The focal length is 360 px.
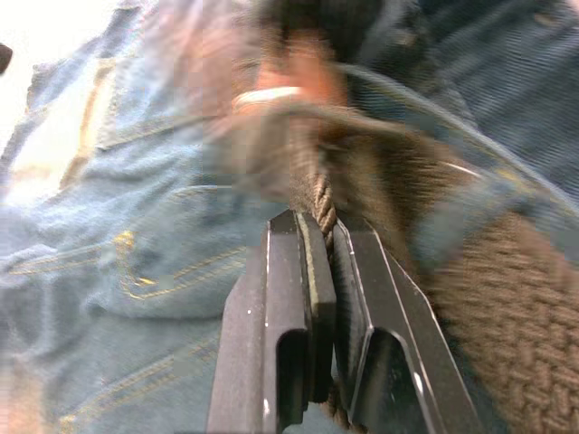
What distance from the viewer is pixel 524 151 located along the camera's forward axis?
109 mm

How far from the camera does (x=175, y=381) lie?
6.69 inches

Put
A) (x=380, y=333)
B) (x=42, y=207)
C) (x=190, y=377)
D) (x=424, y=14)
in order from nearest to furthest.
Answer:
(x=380, y=333), (x=424, y=14), (x=190, y=377), (x=42, y=207)

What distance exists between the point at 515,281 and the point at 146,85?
0.277 m

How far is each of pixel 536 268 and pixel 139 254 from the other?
0.606ft

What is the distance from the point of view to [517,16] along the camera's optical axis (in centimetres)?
12.1

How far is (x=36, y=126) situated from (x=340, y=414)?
0.445 meters

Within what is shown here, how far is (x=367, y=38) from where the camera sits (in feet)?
0.435

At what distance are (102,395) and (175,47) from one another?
0.239m

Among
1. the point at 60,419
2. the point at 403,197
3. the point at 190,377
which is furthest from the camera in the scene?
the point at 60,419

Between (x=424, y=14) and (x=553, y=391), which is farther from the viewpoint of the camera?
(x=424, y=14)

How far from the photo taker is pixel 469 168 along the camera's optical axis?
3.91 inches

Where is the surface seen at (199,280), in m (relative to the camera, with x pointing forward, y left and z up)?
(0.171, 0.042, -0.031)

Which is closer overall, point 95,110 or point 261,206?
point 261,206

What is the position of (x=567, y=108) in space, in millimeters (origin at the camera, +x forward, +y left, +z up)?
(108, -86, 33)

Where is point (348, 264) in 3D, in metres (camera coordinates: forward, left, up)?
(0.069, -0.012, -0.010)

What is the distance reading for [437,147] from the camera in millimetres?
105

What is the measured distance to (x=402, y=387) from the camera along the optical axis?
0.056 metres

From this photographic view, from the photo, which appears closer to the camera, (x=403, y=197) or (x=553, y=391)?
(x=553, y=391)

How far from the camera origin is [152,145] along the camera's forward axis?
0.778 ft

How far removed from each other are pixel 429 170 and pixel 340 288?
0.172 feet

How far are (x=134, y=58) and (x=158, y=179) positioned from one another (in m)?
0.152

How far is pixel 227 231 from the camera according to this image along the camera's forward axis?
0.553 ft
